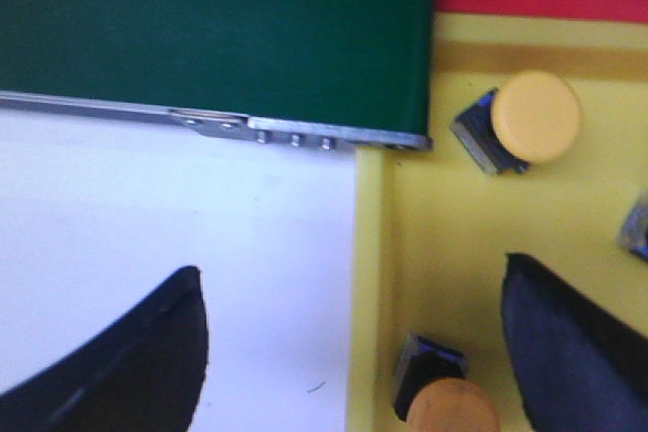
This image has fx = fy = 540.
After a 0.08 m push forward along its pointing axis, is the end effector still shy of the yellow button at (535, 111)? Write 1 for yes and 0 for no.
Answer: 1
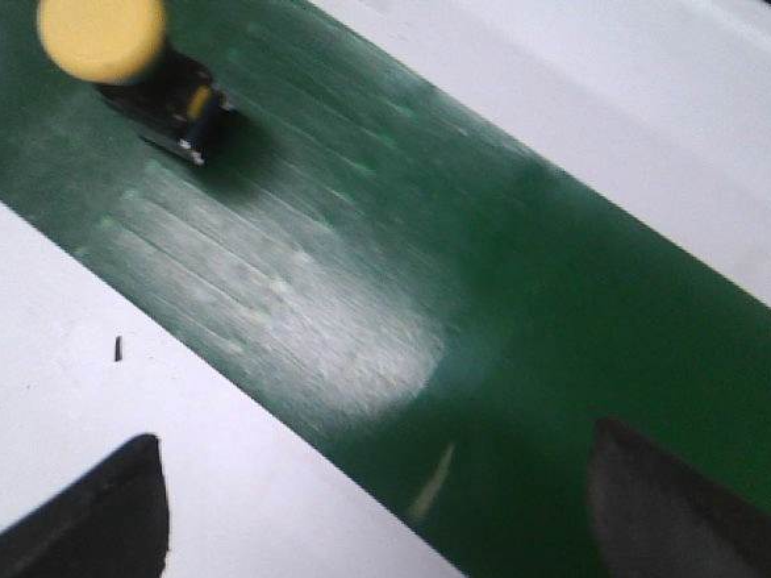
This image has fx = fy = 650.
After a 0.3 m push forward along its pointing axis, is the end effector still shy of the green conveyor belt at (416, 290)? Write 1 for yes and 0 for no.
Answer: 0
